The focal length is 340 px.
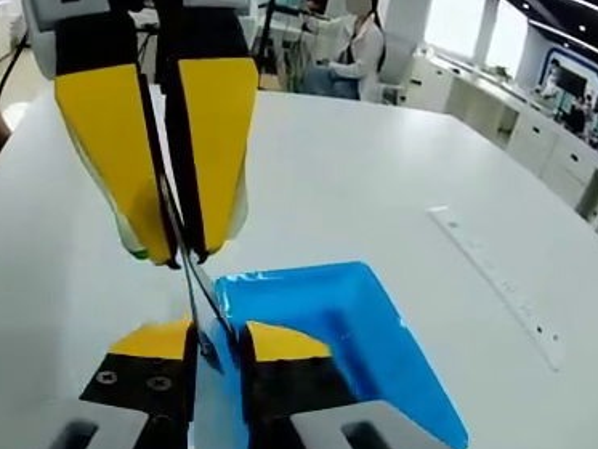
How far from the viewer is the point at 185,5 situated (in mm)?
79

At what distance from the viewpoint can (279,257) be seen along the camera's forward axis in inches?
12.67

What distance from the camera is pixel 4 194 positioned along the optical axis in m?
0.257

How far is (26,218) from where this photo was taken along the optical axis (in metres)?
0.249

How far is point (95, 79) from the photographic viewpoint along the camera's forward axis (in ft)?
0.217

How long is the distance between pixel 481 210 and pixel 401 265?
263 millimetres

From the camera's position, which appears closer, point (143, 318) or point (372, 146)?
point (143, 318)

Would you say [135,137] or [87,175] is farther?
[87,175]

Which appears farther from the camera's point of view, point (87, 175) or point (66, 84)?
point (87, 175)

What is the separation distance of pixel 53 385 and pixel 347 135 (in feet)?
1.914

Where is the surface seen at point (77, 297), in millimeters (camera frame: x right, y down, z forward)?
(-164, 63, 216)

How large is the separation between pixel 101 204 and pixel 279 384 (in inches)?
11.76

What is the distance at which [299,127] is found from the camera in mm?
586

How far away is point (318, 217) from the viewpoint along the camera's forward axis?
0.388 meters

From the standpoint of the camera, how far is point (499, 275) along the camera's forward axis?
0.391 metres

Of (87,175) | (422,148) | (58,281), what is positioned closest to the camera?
(58,281)

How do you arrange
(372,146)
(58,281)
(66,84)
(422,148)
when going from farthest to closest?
(422,148), (372,146), (58,281), (66,84)

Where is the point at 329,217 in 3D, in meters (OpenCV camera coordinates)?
(0.036, -0.008, 0.395)

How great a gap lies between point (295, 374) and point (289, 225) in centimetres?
28.1

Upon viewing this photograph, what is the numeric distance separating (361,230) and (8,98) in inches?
110.18

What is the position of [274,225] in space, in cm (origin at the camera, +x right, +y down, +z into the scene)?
(-2.5, 0.1, 35.6)

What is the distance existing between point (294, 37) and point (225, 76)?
226.5 cm

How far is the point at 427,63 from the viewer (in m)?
2.912
